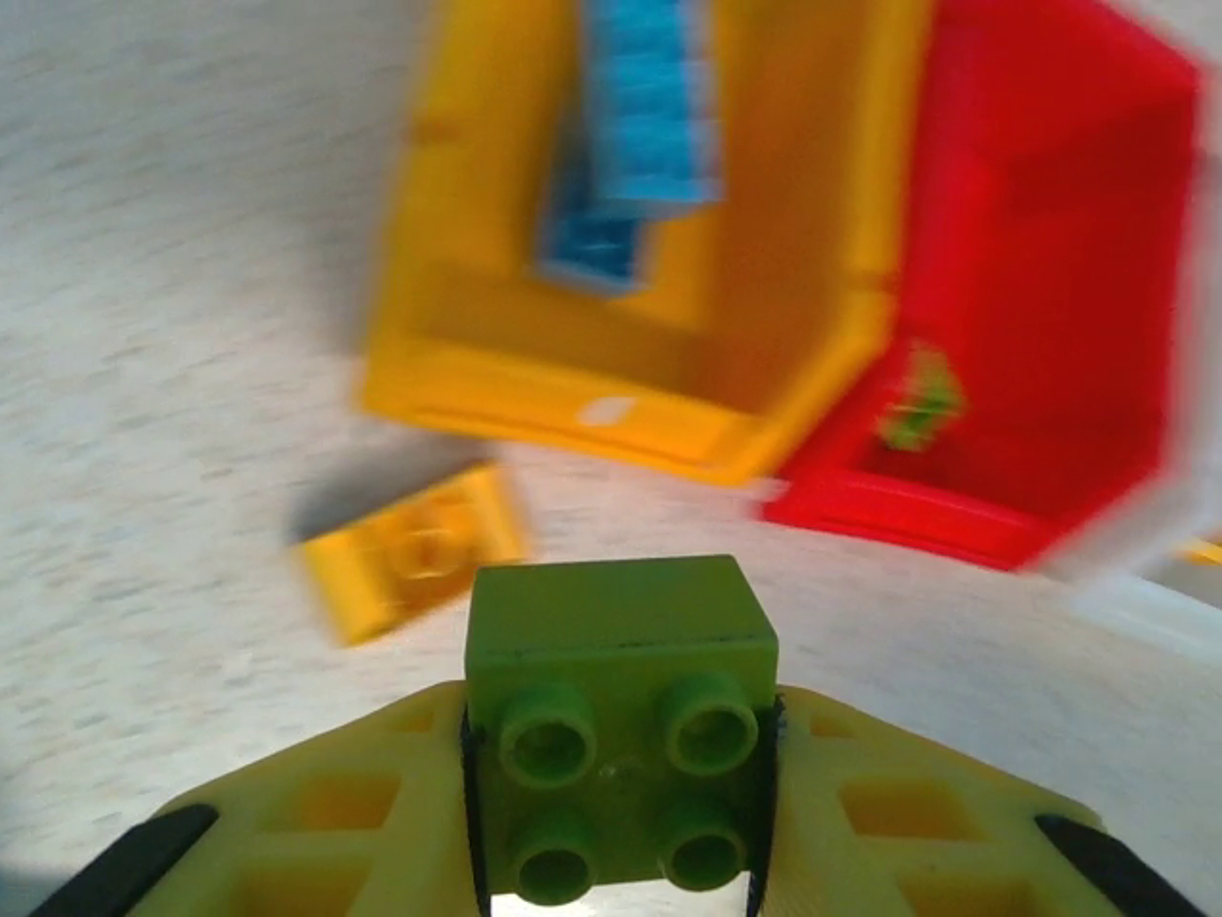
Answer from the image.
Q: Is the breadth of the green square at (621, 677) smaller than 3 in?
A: Yes
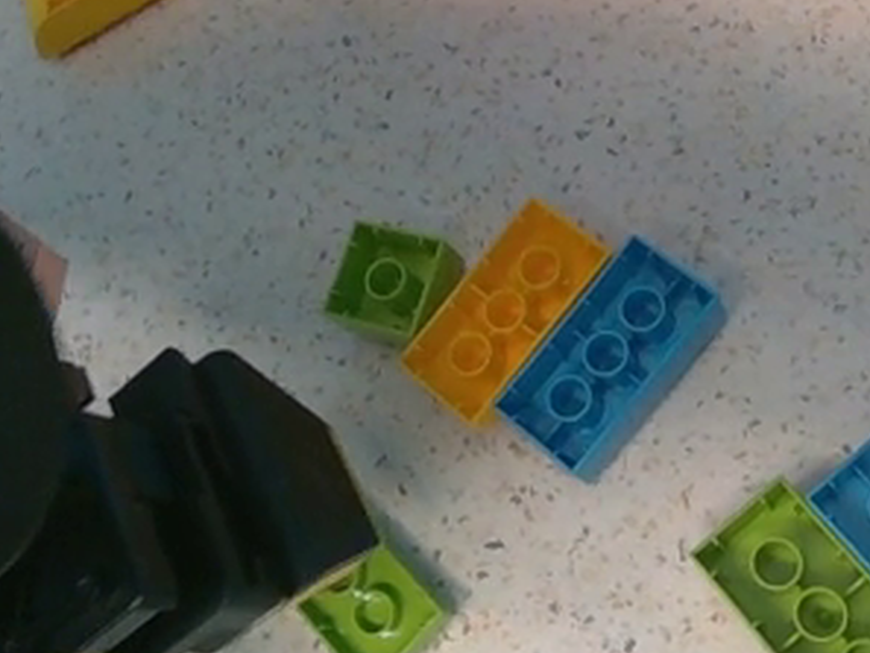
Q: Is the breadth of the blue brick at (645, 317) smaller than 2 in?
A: Yes
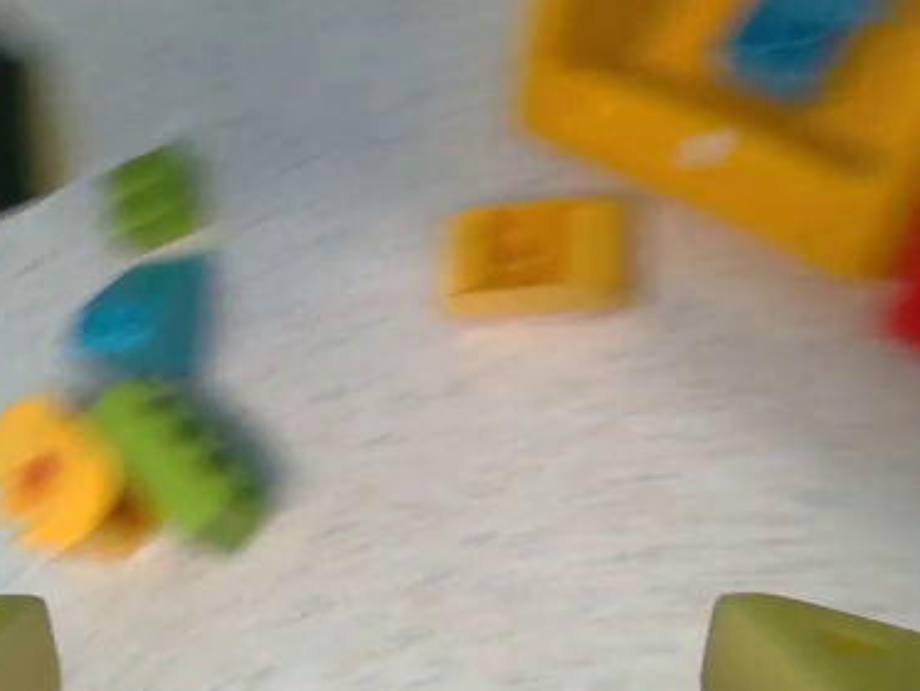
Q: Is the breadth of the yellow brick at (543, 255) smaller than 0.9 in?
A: No
